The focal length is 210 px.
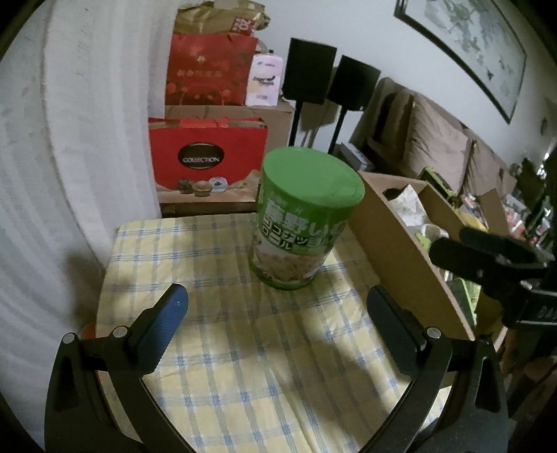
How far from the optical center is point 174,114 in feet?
1.550

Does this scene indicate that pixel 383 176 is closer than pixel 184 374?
No

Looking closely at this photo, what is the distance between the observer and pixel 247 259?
287 mm

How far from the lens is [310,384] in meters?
0.182

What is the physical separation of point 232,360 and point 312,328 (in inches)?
3.99

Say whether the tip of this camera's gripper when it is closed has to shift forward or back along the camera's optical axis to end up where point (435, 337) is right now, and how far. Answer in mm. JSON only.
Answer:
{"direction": "back", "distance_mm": 74}

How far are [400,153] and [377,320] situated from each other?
101.6 cm

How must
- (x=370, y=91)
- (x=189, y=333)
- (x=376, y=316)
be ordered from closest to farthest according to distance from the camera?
1. (x=376, y=316)
2. (x=189, y=333)
3. (x=370, y=91)

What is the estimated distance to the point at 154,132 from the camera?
0.415 metres

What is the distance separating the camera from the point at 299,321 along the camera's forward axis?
23.8 cm

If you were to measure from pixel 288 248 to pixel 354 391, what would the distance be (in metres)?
0.186

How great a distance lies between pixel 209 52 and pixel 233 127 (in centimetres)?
22.6

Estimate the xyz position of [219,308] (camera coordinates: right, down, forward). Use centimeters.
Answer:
(-6.6, 9.8, 23.1)

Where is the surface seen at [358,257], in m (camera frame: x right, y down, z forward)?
(0.133, 0.054, 0.329)

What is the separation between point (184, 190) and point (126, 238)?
31.0 centimetres

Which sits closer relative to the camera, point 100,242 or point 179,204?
point 100,242

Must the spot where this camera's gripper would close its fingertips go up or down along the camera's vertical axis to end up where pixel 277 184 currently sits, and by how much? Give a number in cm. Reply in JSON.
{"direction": "up", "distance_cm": 6.7}

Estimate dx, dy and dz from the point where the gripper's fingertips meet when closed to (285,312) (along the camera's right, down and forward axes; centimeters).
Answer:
(1.1, 7.0, 11.3)

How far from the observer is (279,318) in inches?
9.29

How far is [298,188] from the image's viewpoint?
17.6cm

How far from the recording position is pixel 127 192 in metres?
0.328

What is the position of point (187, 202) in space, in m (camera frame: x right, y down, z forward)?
(-0.255, -0.062, 0.581)

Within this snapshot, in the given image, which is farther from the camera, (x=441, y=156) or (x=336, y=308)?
(x=441, y=156)

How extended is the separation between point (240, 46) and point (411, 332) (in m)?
0.619

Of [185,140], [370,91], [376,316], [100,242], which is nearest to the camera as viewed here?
[376,316]

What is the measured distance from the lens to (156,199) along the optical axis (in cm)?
42.7

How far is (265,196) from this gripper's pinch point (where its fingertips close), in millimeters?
90
